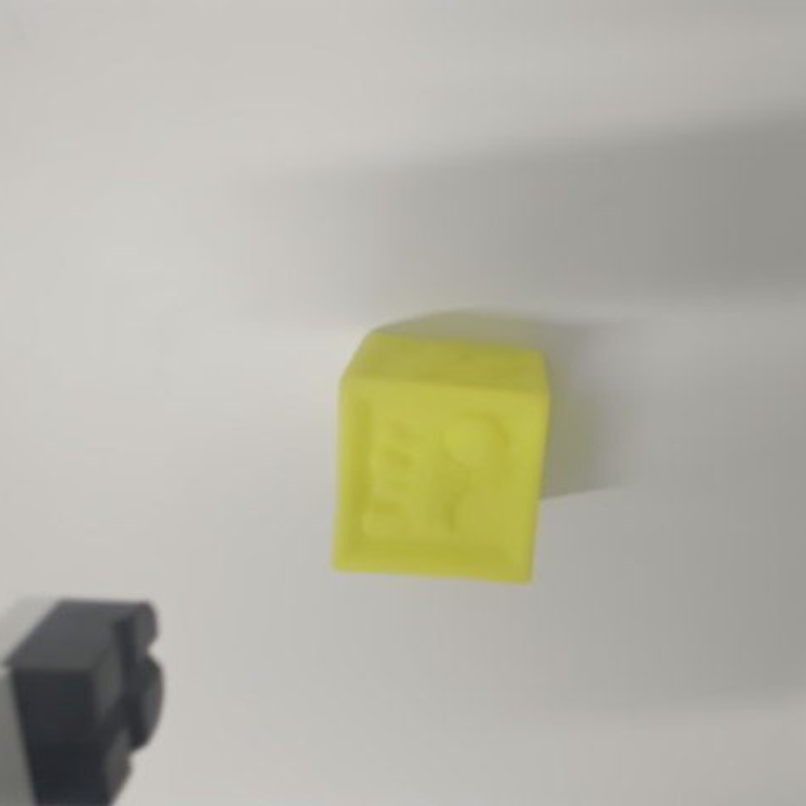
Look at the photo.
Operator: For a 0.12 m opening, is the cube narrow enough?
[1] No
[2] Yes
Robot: [2] Yes
